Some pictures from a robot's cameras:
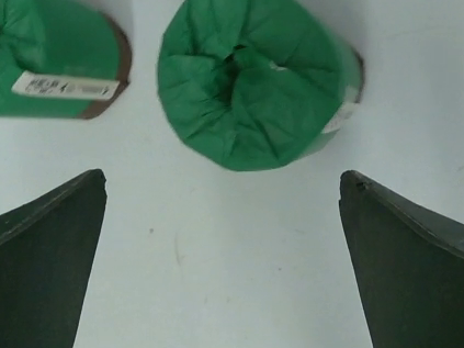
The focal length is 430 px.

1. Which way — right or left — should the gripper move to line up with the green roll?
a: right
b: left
a
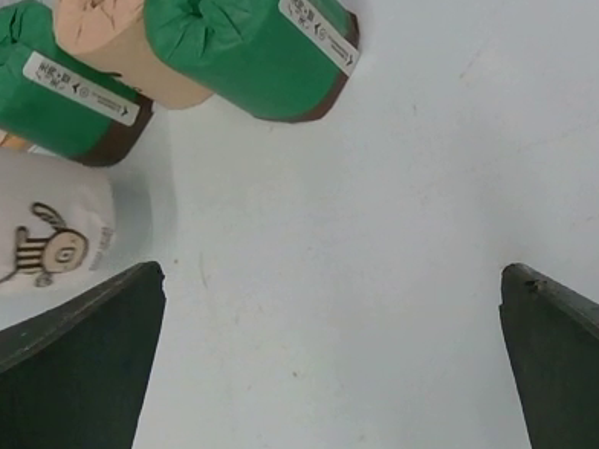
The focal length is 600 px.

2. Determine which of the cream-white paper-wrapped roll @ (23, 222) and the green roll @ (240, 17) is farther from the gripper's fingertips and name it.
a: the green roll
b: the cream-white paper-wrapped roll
b
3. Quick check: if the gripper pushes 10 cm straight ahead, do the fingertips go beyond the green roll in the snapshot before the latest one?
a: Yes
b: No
a
